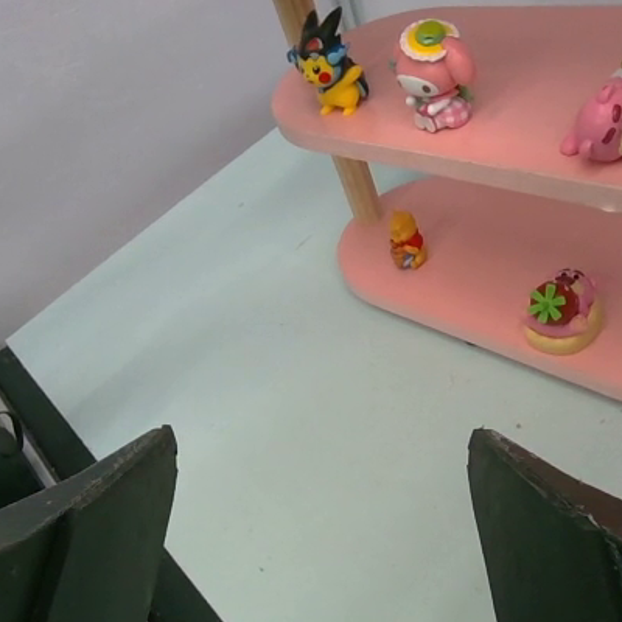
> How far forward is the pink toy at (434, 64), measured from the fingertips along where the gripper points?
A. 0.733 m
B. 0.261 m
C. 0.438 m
B
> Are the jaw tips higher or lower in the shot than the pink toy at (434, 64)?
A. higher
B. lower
B
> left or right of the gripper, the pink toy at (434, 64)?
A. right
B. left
A
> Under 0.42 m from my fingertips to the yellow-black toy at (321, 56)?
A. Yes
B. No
A
